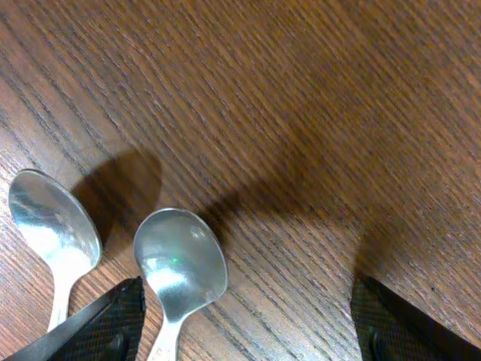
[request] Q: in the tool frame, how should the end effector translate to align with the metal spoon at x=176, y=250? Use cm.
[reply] 2.0 left / 1.5 up
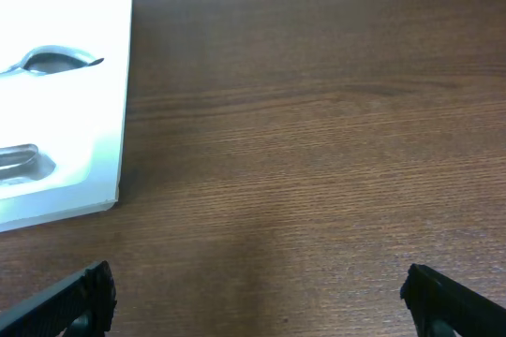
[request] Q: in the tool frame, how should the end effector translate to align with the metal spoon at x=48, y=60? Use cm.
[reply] 19.5 left / 4.6 up
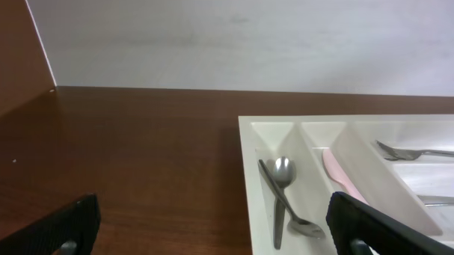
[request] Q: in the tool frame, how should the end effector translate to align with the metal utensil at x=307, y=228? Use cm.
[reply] 10.5 right / 15.9 down
